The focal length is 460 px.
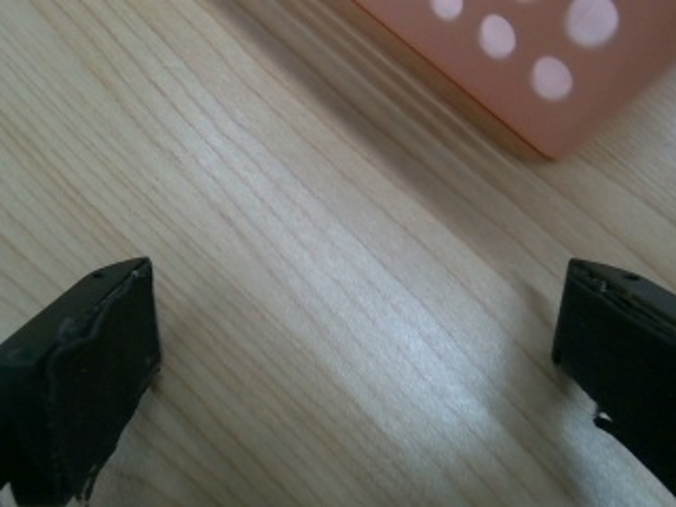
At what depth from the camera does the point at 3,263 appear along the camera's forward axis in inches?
4.11

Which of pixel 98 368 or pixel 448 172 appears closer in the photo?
pixel 98 368

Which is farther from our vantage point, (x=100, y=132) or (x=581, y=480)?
(x=100, y=132)

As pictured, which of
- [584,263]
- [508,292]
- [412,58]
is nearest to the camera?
[584,263]

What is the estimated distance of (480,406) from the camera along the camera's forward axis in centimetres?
9.8

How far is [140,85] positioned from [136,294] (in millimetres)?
71

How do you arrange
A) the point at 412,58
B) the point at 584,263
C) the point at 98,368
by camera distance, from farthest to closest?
the point at 412,58
the point at 584,263
the point at 98,368

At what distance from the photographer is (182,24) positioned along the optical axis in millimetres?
129

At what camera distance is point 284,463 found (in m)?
0.093

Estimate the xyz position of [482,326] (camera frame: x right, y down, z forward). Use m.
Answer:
(0.032, 0.016, 0.104)

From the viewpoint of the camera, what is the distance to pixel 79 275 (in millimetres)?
105

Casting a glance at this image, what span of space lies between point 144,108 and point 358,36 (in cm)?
6.2

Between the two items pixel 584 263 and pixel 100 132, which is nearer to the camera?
pixel 584 263

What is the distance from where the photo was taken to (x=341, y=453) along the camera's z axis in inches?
3.71

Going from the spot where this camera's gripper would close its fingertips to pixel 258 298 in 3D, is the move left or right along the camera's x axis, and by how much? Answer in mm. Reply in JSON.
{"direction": "left", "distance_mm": 21}

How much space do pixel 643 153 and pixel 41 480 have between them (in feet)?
0.475

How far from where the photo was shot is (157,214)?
0.360 ft

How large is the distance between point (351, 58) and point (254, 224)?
56 millimetres

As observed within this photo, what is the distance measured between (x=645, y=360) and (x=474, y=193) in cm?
5.6

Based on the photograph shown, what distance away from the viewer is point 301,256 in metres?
0.108

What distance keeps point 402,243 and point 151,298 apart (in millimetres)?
57

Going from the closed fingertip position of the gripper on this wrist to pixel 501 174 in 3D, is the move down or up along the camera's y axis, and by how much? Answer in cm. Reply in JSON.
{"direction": "up", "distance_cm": 2.8}

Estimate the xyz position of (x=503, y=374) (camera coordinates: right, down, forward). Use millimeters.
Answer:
(36, 26, 101)

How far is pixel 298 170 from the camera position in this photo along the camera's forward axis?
4.54 inches

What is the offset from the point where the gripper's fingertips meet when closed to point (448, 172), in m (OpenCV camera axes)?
(0.024, -0.029, 0.004)

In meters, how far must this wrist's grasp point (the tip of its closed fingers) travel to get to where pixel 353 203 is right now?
0.021

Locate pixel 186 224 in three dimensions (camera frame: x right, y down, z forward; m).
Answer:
(-0.037, -0.007, 0.109)
